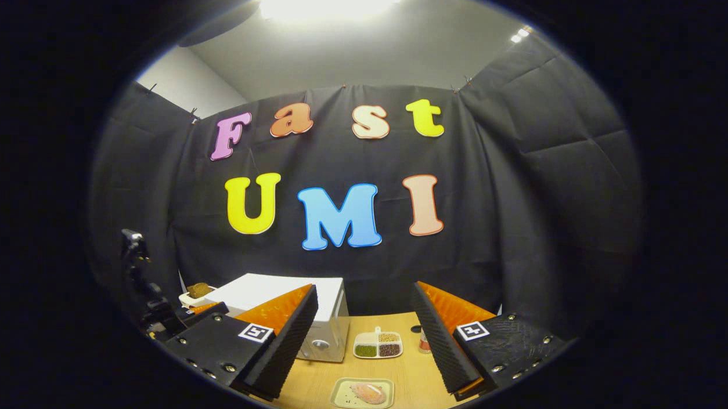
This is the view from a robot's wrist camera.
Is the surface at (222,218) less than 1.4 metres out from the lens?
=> yep
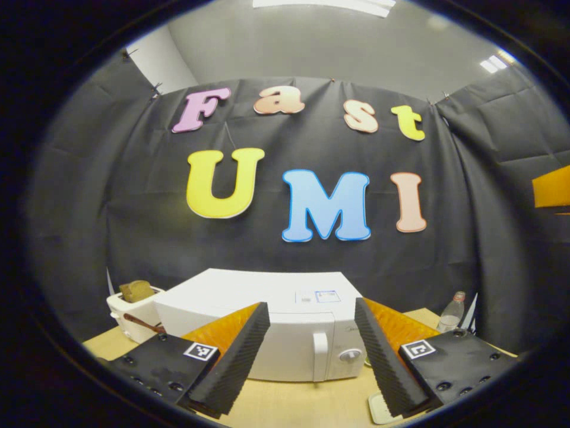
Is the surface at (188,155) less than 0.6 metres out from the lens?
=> nope
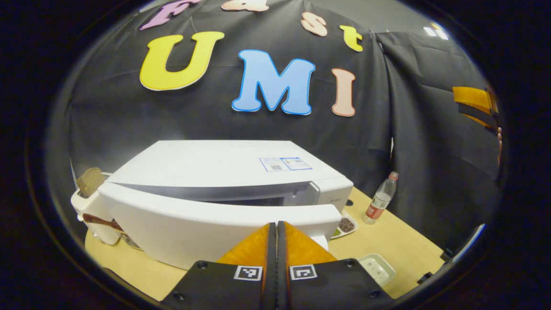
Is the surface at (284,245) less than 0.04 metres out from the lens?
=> nope
